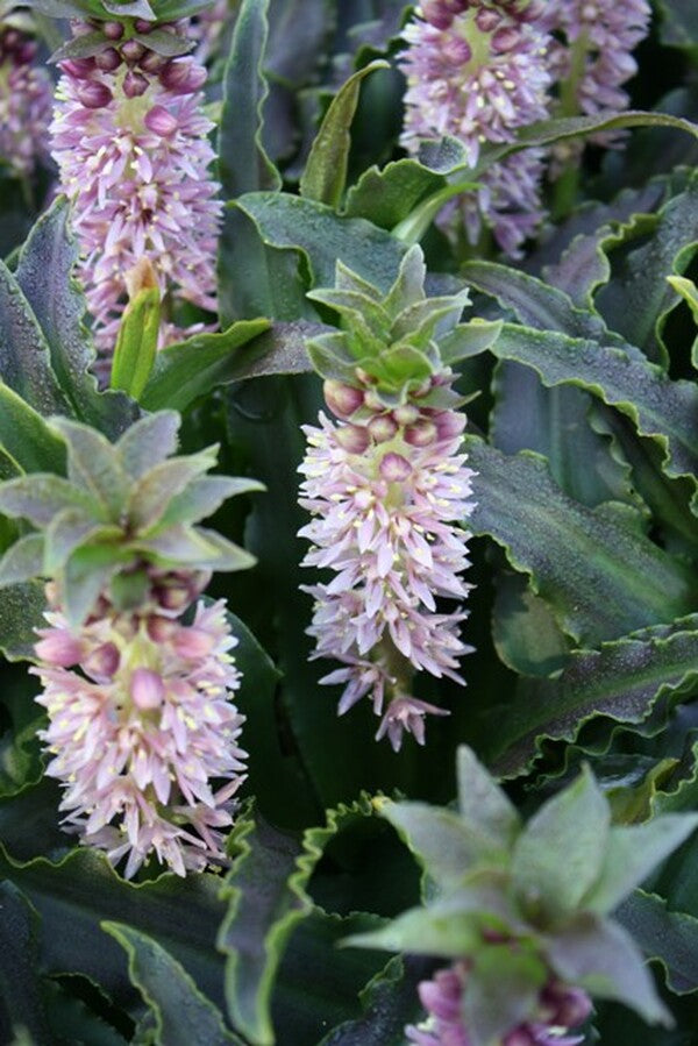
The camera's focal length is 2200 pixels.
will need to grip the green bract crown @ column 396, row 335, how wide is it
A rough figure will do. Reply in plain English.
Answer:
The real width of the green bract crown @ column 396, row 335 is roughly 6 cm.
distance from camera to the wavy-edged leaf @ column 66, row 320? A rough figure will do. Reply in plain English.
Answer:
Seen from the camera, the wavy-edged leaf @ column 66, row 320 lies at a depth of 81 cm.
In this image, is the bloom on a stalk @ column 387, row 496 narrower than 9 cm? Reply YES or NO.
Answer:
YES
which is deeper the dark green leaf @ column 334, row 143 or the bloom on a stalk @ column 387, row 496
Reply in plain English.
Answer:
Seen from the camera, of the dark green leaf @ column 334, row 143 and the bloom on a stalk @ column 387, row 496 the further one is the dark green leaf.
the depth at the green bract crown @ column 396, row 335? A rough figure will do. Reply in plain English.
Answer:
The range from the camera to the green bract crown @ column 396, row 335 is 73 cm.
